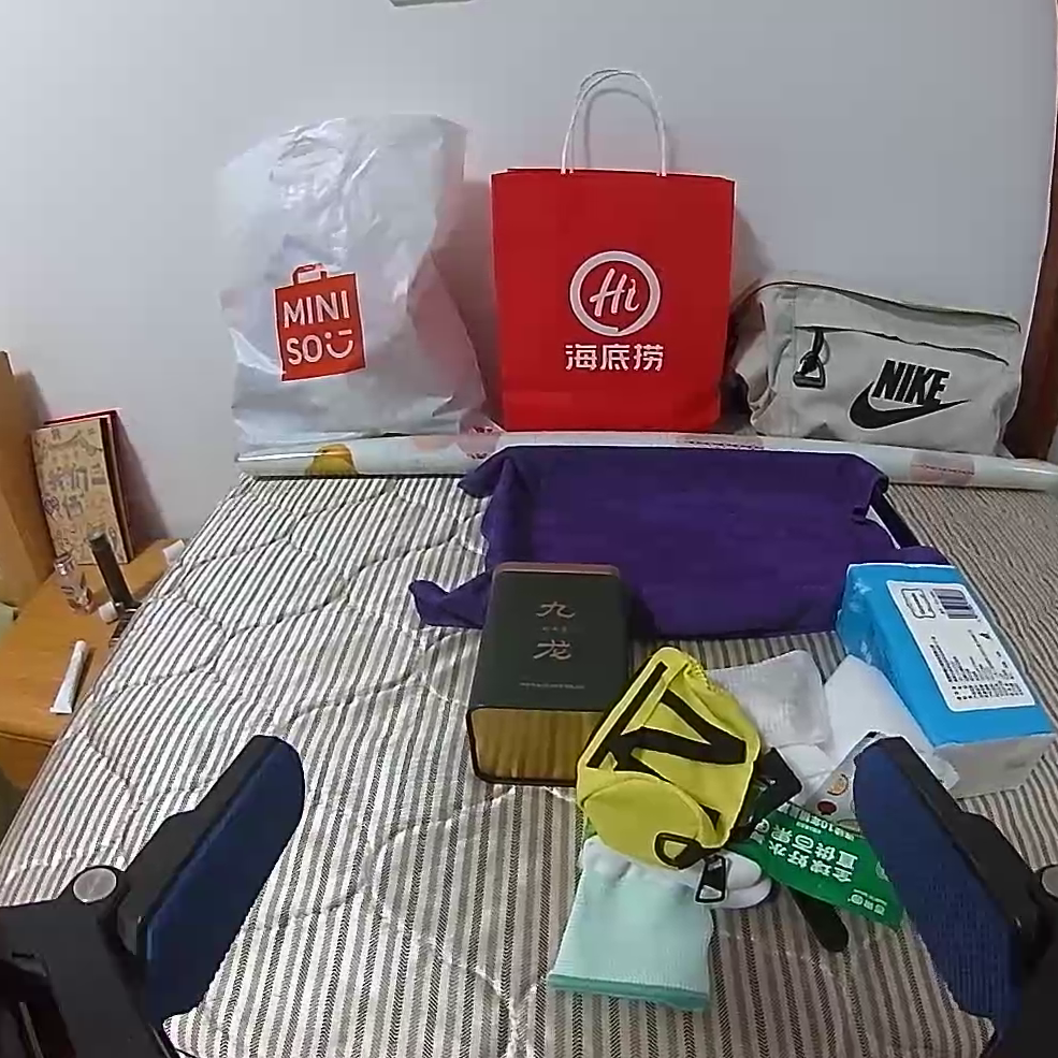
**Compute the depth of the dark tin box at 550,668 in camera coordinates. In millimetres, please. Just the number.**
325

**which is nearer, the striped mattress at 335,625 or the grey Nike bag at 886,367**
striped mattress

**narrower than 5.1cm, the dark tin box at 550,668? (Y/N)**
N.

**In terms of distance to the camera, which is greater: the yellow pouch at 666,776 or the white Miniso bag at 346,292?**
white Miniso bag

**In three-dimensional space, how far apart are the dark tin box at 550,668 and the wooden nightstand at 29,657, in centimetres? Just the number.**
73.3

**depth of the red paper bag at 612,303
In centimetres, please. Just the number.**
59.8

